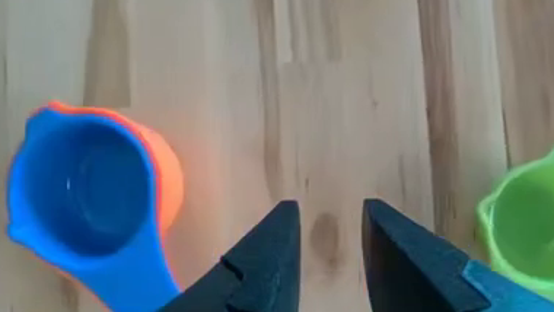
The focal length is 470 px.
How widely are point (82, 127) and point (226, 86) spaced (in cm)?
8.9

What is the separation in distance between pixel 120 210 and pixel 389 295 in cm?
22.5

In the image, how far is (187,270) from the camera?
29.3cm

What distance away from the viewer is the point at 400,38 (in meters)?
0.282

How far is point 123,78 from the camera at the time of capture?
300mm

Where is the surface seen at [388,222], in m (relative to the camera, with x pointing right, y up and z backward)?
(0.022, -0.013, -0.091)

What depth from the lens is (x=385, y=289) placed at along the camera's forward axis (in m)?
0.087

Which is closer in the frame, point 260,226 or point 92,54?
point 260,226

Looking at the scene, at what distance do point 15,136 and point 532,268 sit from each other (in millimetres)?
323

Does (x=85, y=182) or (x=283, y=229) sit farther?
(x=85, y=182)

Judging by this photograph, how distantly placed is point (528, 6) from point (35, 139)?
28.7 centimetres

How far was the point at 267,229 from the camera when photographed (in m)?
0.087

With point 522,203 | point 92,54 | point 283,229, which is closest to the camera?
point 283,229

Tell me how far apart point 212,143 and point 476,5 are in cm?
18.1

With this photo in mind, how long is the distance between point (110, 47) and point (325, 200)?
168mm

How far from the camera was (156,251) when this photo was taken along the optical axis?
0.770 feet

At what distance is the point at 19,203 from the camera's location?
242mm

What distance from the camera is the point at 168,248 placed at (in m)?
0.294

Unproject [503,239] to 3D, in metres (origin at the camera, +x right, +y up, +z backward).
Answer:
(0.131, -0.048, -0.269)

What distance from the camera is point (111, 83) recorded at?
0.987ft

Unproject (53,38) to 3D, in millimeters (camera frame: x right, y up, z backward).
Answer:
(-145, 76, -306)

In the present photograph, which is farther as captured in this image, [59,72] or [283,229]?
[59,72]

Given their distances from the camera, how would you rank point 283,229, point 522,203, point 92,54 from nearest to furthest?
point 283,229 < point 522,203 < point 92,54
